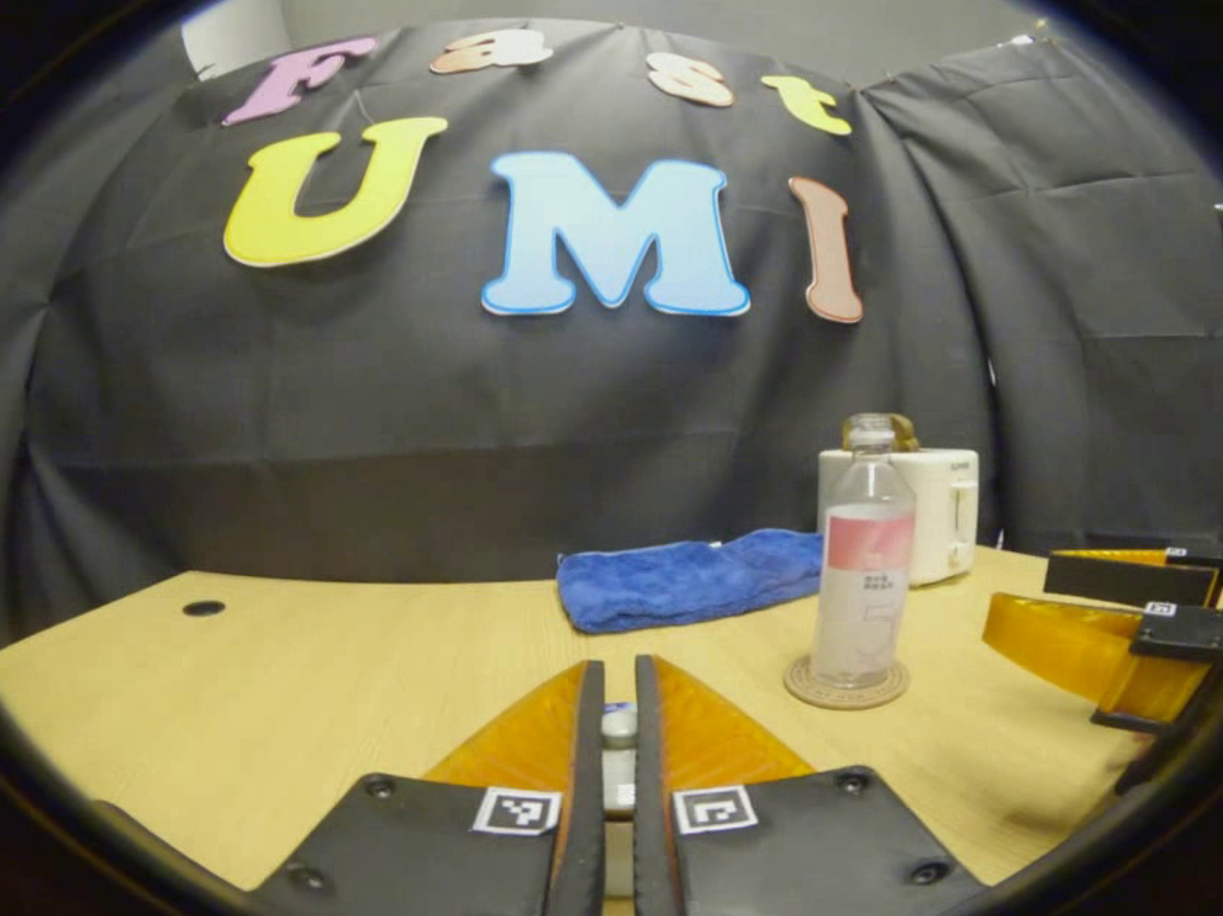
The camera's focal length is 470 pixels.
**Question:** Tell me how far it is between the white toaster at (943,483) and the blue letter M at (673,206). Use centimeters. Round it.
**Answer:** 57 centimeters

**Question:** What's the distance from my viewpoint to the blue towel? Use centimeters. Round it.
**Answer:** 50 centimeters

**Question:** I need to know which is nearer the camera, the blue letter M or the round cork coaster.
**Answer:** the round cork coaster

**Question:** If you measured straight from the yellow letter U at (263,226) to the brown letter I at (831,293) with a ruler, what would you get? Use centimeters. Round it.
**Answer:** 91 centimeters

